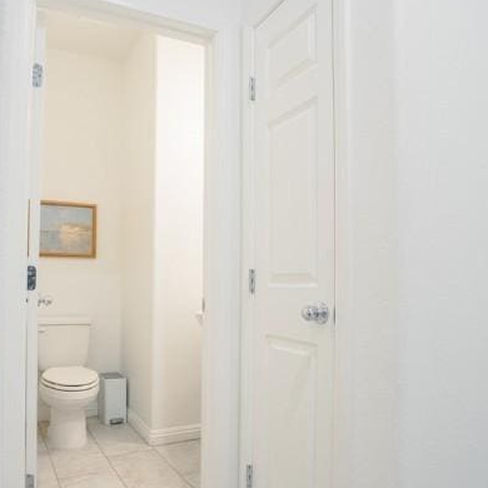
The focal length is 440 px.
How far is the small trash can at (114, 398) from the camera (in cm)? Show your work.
Edge pixels: (113, 372), (112, 425)
True size ≈ 38.7 cm
Size in the image = √((113 - 112)² + (425 - 372)²) = 53 px
Distance from the camera = focal length · true size / size in the image = 440 · 38.7 / 53 = 321.3 cm
